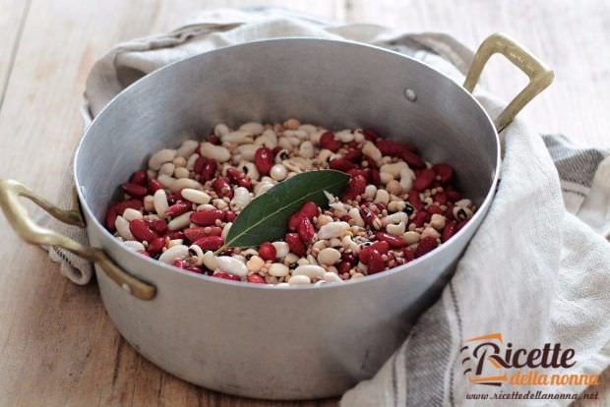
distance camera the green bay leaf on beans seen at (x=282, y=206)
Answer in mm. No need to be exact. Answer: 724 mm.
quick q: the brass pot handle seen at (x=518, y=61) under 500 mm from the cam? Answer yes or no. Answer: No.
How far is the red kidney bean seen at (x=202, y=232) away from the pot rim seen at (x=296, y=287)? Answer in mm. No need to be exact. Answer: 117 mm.
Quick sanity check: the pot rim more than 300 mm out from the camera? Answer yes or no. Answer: Yes.
